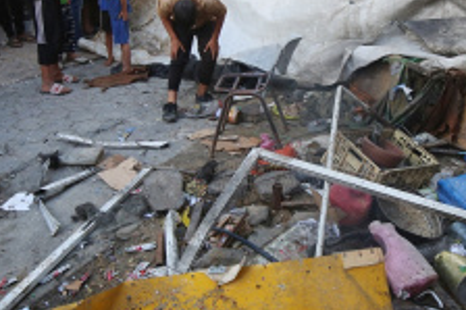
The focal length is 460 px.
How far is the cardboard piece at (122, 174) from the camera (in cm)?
369.9
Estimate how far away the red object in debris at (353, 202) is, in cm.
289.3
